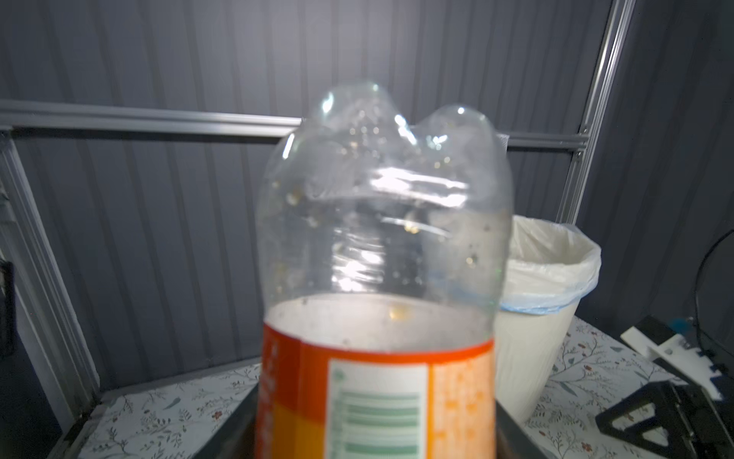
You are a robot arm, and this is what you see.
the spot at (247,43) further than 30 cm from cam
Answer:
yes
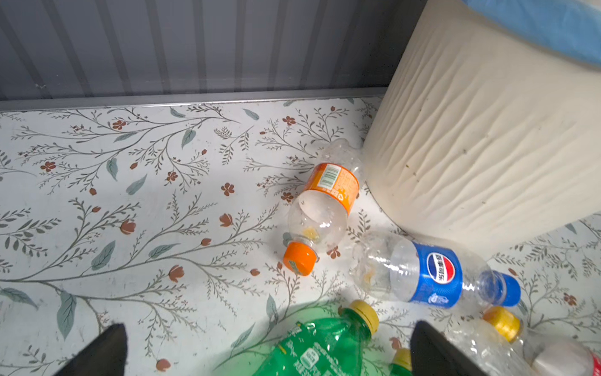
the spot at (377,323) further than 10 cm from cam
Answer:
yes
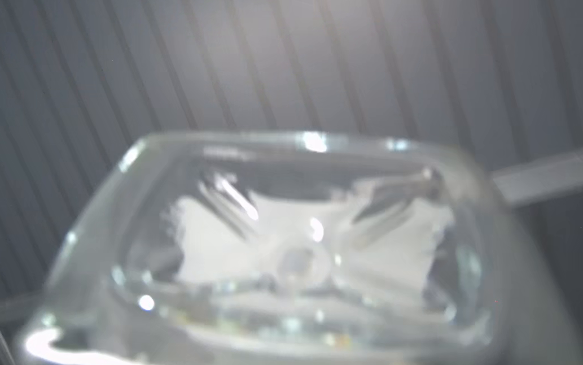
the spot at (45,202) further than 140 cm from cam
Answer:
no
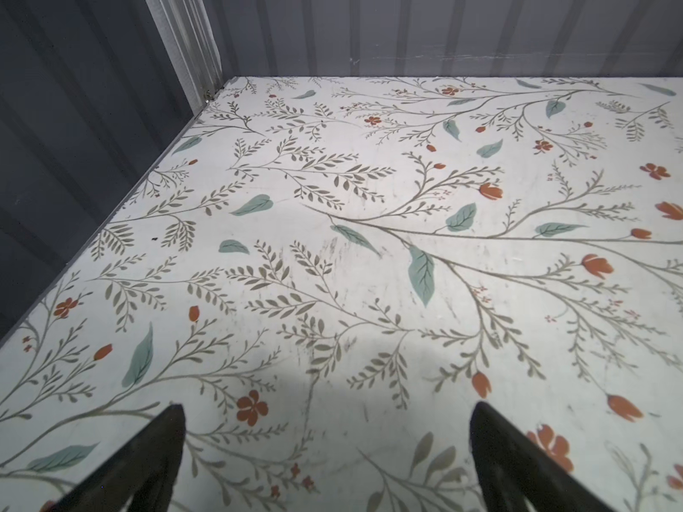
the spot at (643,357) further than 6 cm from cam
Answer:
yes
